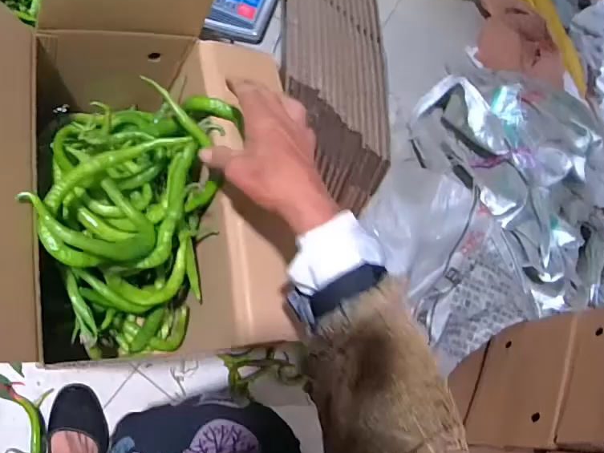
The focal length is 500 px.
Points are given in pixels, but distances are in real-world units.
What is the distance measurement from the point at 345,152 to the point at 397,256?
13.86 inches

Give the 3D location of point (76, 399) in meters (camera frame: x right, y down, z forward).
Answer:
(-0.323, 0.260, 0.644)

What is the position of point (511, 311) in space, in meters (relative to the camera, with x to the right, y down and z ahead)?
(0.409, 0.143, 0.869)

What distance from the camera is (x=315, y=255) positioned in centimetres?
36.0

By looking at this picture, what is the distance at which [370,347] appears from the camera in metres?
0.327

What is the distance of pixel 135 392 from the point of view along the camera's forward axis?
27.71 inches

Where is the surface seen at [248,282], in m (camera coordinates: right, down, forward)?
(-0.052, 0.053, 0.474)

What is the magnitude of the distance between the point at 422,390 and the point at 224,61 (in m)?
0.414

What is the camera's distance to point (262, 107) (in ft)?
1.346

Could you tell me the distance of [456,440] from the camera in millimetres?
298

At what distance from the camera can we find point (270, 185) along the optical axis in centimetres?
37.3

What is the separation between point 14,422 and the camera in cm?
57.9

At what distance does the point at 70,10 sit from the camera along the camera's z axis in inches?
16.65

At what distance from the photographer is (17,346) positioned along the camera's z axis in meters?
0.335
